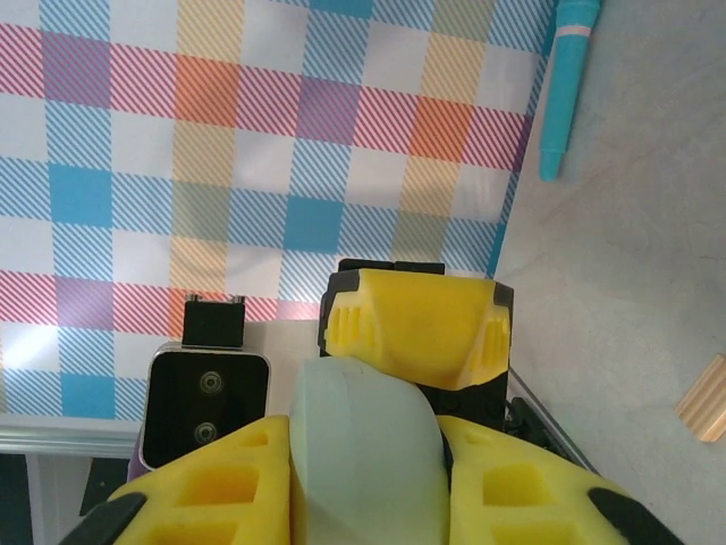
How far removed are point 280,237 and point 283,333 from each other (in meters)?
0.538

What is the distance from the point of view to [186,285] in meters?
0.720

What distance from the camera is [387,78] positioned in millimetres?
655

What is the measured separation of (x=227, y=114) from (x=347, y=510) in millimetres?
666

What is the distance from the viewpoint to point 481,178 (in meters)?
0.717

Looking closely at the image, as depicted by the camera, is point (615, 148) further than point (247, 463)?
Yes

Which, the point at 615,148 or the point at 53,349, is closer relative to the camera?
the point at 615,148

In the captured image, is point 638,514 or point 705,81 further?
point 705,81

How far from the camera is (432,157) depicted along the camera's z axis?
0.697 metres

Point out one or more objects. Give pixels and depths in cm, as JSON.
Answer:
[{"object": "case", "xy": [363, 453], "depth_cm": 7.2}]

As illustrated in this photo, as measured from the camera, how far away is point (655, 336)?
386 mm

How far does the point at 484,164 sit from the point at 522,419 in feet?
1.277

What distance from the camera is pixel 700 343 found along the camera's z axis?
0.343 meters

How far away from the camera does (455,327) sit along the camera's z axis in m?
0.096

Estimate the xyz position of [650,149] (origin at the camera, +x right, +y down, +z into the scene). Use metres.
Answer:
(0.276, -0.118, 0.416)

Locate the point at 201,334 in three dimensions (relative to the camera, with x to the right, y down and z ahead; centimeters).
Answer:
(-5.9, 2.3, 16.7)

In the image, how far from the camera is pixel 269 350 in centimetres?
18.3

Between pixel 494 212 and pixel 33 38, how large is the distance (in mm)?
711
